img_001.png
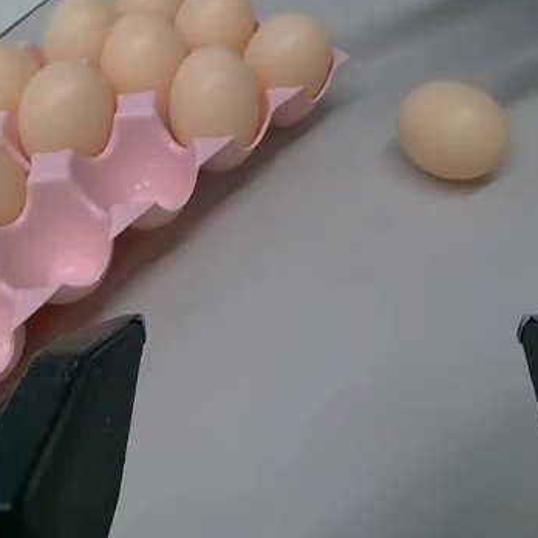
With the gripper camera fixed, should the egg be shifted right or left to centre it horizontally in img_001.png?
left
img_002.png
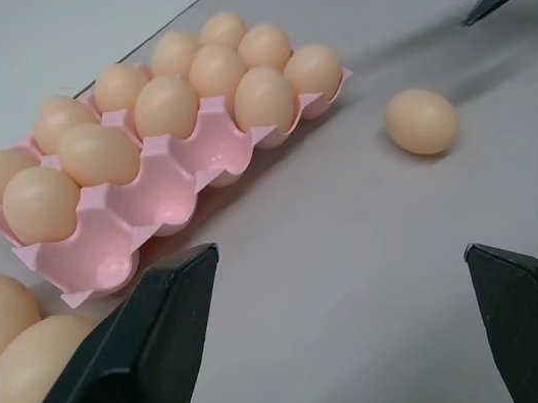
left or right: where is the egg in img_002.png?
right
